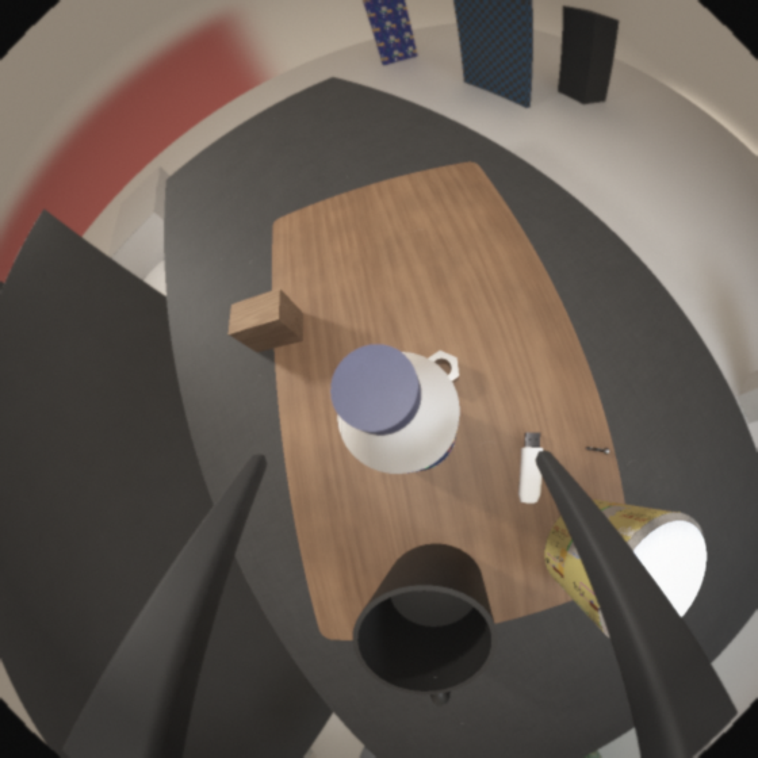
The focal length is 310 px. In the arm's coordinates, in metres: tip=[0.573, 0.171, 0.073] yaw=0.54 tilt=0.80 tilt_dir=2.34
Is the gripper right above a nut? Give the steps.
Nut: at (447, 362)
Going straight down, the gripper lands at: (417, 464)
Gap right in the picture ~ 0.016 m
Gap up in the picture ~ 0.081 m
Picture right, in the arm's axes = (cos(yaw), sin(yaw)) = (cos(0.54), sin(0.54)) = (0.858, 0.514)
Picture up, in the arm's axes = (-sin(yaw), cos(yaw)) = (-0.514, 0.858)
Move = gap right * picture right + gap up * picture up = 0.016 * (0.858, 0.514) + 0.081 * (-0.514, 0.858) = (-0.028, 0.078) m
New position = tip + move = (0.573, 0.171) + (-0.028, 0.078) = (0.545, 0.249) m
Length of the move = sqrt((-0.028)**2 + 0.078**2) = 0.083 m
Lined up (within 0.02 m)? 0.083 >= 0.02, so no
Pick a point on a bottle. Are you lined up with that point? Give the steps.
Bottle: at (386, 401)
Going straight down, the gripper lands at: (417, 464)
Gap right in the picture ~ -0.005 m
Gap up in the picture ~ 0.021 m
Picture right, in the arm's axes = (cos(yaw), sin(yaw)) = (cos(0.54), sin(0.54)) = (0.858, 0.514)
Picture up, in the arm's axes = (-sin(yaw), cos(yaw)) = (-0.514, 0.858)
Move = gap right * picture right + gap up * picture up = -0.005 * (0.858, 0.514) + 0.021 * (-0.514, 0.858) = (-0.015, 0.015) m
New position = tip + move = (0.573, 0.171) + (-0.015, 0.015) = (0.558, 0.186) m
Length of the move = sqrt((-0.015)**2 + 0.015**2) = 0.021 m
Lined up (within 0.02 m)? 0.021 >= 0.02, so no
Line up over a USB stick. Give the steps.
USB stick: at (529, 470)
Going straight down, the gripper lands at: (417, 464)
Gap right in the picture ~ 0.076 m
Gap up in the picture ~ -0.008 m
Picture right, in the arm's axes = (cos(yaw), sin(yaw)) = (cos(0.54), sin(0.54)) = (0.858, 0.514)
Picture up, in the arm's axes = (-sin(yaw), cos(yaw)) = (-0.514, 0.858)
Move = gap right * picture right + gap up * picture up = 0.076 * (0.858, 0.514) + (-0.008) * (-0.514, 0.858) = (0.069, 0.032) m
New position = tip + move = (0.573, 0.171) + (0.069, 0.032) = (0.642, 0.203) m
Length of the move = sqrt(0.069**2 + 0.032**2) = 0.076 m
Lined up already (within 0.02 m)? 0.076 >= 0.02, so no
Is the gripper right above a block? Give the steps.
Block: at (267, 321)
Going straight down, the gripper lands at: (417, 464)
Gap right in the picture ~ -0.128 m
Gap up in the picture ~ 0.115 m
Picture right, in the arm's axes = (cos(yaw), sin(yaw)) = (cos(0.54), sin(0.54)) = (0.858, 0.514)
Picture up, in the arm's axes = (-sin(yaw), cos(yaw)) = (-0.514, 0.858)
Move = gap right * picture right + gap up * picture up = -0.128 * (0.858, 0.514) + 0.115 * (-0.514, 0.858) = (-0.169, 0.033) m
New position = tip + move = (0.573, 0.171) + (-0.169, 0.033) = (0.404, 0.204) m
Length of the move = sqrt((-0.169)**2 + 0.033**2) = 0.172 m
Lined up (within 0.02 m)? 0.172 >= 0.02, so no
